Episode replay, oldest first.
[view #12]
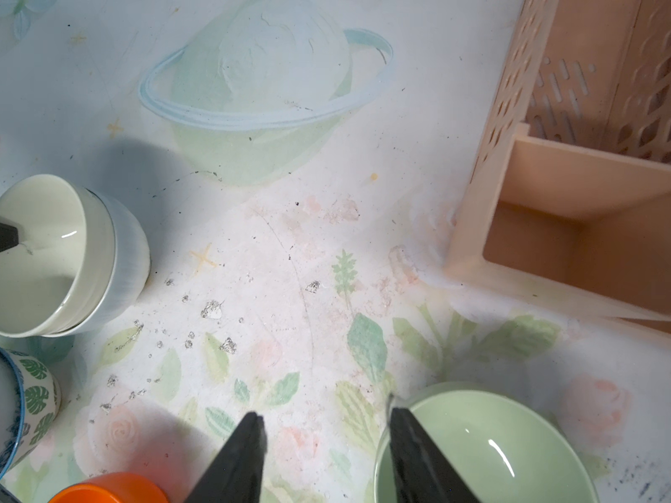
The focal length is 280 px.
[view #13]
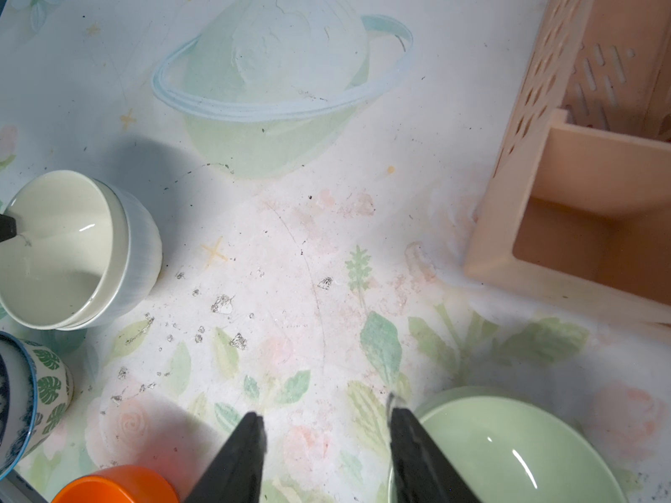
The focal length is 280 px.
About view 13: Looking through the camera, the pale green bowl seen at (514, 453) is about 0.205 metres away.
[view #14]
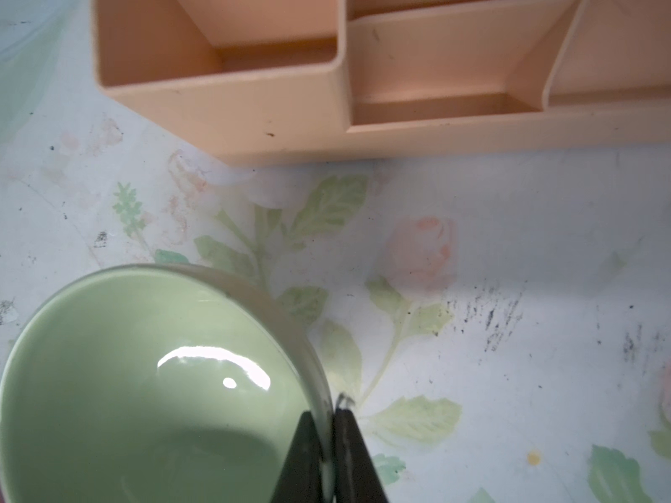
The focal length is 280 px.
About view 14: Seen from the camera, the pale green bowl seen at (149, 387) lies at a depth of 0.116 metres.
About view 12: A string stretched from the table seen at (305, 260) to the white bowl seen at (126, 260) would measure 0.149 metres.
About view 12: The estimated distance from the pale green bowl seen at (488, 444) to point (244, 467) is 0.216 metres.
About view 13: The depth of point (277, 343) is 0.247 metres.
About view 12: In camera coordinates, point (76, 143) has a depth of 0.316 metres.
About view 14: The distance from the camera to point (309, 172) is 0.181 metres.
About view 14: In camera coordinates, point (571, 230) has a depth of 0.169 metres.
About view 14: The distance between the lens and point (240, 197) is 0.186 metres.
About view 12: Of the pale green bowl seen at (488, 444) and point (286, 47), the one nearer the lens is the pale green bowl seen at (488, 444).
